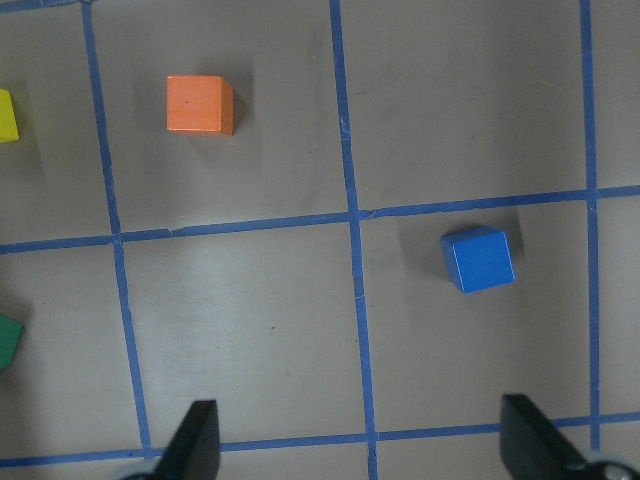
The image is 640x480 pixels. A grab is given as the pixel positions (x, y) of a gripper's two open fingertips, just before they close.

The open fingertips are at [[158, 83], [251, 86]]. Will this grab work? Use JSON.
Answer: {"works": true}

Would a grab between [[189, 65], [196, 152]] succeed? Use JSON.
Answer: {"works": true}

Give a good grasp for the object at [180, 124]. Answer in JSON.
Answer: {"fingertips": [[183, 146], [230, 74]]}

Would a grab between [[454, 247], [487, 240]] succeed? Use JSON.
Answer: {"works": false, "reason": "too_narrow"}

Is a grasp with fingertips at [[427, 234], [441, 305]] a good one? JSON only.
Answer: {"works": false, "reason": "slips"}

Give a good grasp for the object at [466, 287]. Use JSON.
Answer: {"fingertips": [[437, 265], [509, 248]]}

